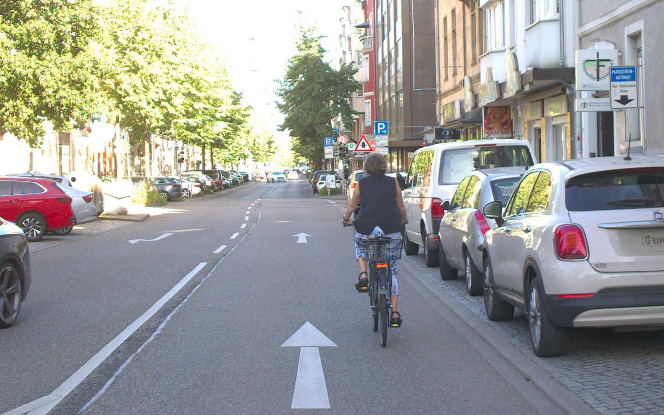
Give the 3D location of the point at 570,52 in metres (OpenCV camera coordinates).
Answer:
(5.52, -3.58, 29.92)

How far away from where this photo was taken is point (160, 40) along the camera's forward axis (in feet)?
209

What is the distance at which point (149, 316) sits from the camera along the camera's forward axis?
530 inches

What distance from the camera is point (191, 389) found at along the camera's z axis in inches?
355

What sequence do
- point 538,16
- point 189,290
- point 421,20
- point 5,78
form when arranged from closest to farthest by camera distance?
point 189,290, point 538,16, point 5,78, point 421,20

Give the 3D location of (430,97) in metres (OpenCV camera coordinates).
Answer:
(5.81, -6.45, 76.10)

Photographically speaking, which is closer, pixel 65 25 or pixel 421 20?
pixel 65 25

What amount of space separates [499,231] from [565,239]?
2845 millimetres

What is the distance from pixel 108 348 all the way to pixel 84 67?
1099 inches

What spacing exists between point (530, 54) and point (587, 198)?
84.3 feet

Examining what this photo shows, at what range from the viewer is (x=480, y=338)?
11.9 metres

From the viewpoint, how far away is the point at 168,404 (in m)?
8.60

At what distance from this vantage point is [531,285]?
35.4ft

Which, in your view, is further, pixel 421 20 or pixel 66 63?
pixel 421 20

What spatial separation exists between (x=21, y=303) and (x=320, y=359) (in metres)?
3.76

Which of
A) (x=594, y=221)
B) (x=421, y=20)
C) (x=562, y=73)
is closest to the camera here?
(x=594, y=221)

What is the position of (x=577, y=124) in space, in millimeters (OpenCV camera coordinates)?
(5931, -1992, 31173)

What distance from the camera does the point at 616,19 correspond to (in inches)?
1025

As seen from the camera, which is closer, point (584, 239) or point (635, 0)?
point (584, 239)

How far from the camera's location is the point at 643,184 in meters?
10.1

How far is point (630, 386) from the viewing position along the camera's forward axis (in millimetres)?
8936

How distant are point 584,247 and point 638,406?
2.06 metres

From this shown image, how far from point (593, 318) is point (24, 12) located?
31.4 metres
